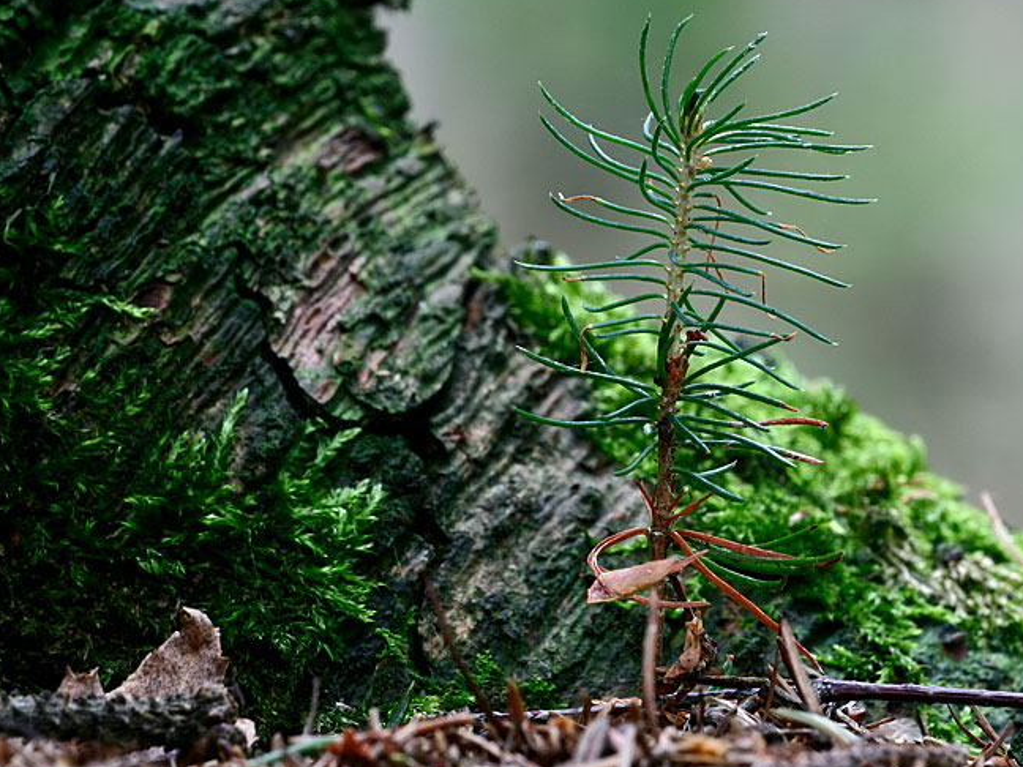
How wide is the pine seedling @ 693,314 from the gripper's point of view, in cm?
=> I'd say 3.2 cm.
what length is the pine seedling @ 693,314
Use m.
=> I'd guess 0.070 m.
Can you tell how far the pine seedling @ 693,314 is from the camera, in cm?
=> I'd say 12.7 cm.
